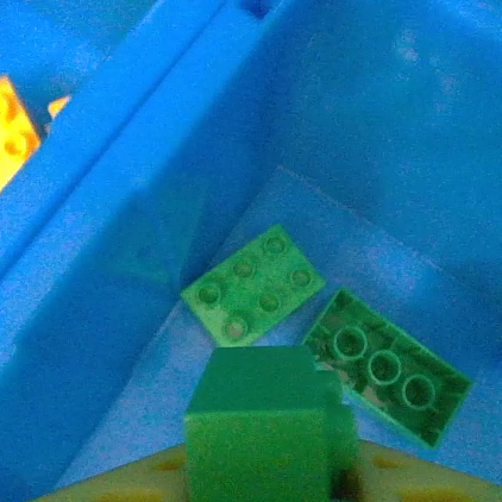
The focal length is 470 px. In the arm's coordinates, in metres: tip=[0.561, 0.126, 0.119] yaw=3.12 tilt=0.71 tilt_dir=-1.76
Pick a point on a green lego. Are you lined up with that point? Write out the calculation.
Green lego: at (271, 434)
Where the gripper would land, going straight down: (276, 463)
Offset right in the image ≈ -0.005 m
Offset up in the image ≈ 0.007 m
Image right, in the arm's axes = (cos(yaw), sin(yaw)) = (cos(3.12), sin(3.12)) = (-1.000, 0.022)
Image up, in the arm's axes = (-sin(yaw), cos(yaw)) = (-0.022, -1.000)
Move = offset right · image right + offset up · image up = -0.005 · (-1.000, 0.022) + 0.007 · (-0.022, -1.000) = (0.005, -0.007) m
Goal = tip + move = (0.561, 0.126) + (0.005, -0.007) = (0.566, 0.119) m
Distance to move = √(0.005² + (-0.007)²) = 0.009 m
Lined up (within 0.02 m)? 0.009 < 0.02, so yes
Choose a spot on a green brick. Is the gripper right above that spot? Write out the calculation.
Green brick: at (245, 296)
Where the gripper would land, going straight down: (276, 463)
Offset right in the image ≈ 0.000 m
Offset up in the image ≈ 0.051 m
Image right, in the arm's axes = (cos(yaw), sin(yaw)) = (cos(3.12), sin(3.12)) = (-1.000, 0.022)
Image up, in the arm's axes = (-sin(yaw), cos(yaw)) = (-0.022, -1.000)
Move = offset right · image right + offset up · image up = 0.000 · (-1.000, 0.022) + 0.051 · (-0.022, -1.000) = (-0.001, -0.051) m
Goal = tip + move = (0.561, 0.126) + (-0.001, -0.051) = (0.560, 0.075) m
Distance to move = √((-0.001)² + (-0.051)²) = 0.051 m
Lined up (within 0.02 m)? 0.051 ≥ 0.02, so no
